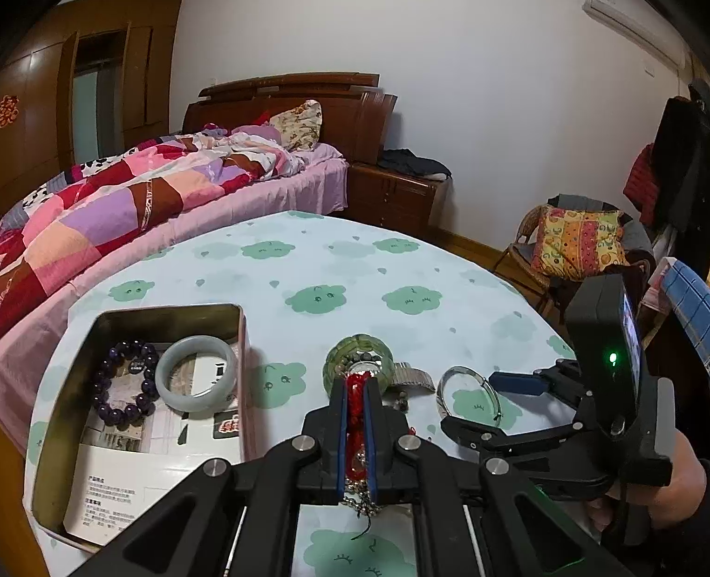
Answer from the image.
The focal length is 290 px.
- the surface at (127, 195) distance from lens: 65.9 centimetres.
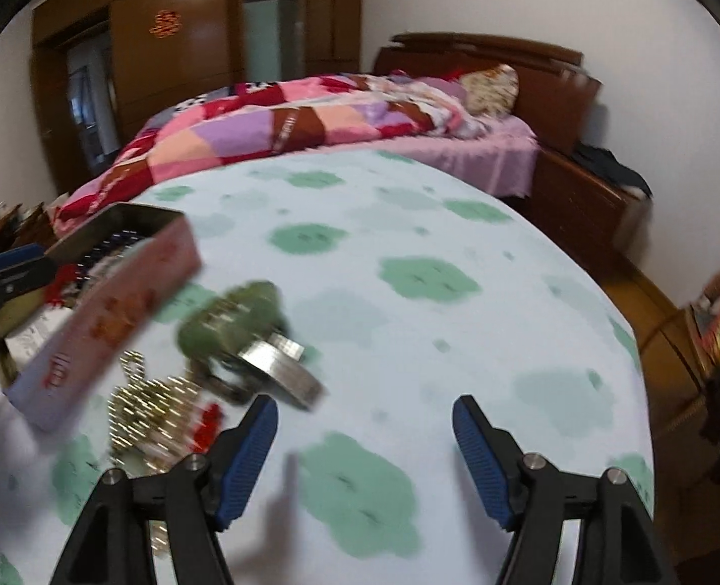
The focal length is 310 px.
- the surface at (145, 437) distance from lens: 11.0 centimetres.
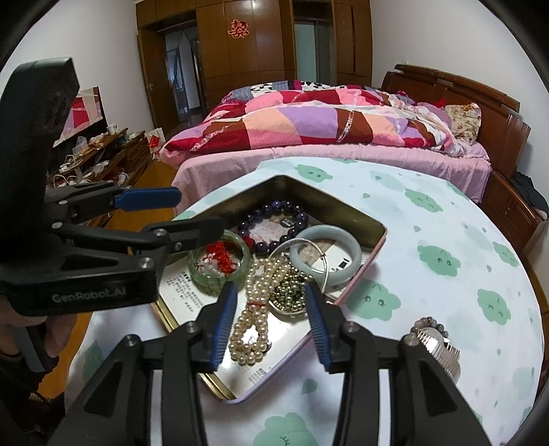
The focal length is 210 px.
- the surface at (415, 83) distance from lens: 136.4 centimetres.
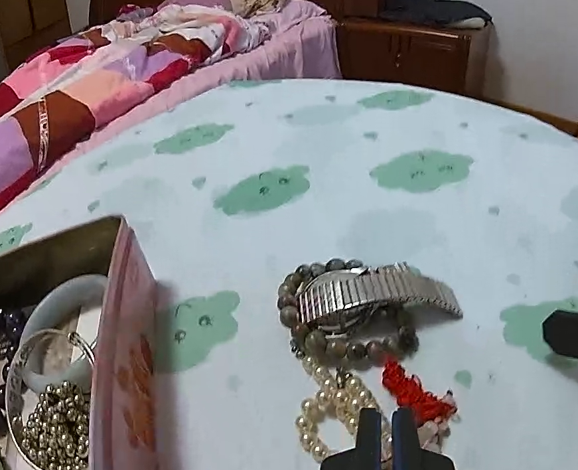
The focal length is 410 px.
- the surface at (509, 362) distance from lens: 14.6 centimetres.
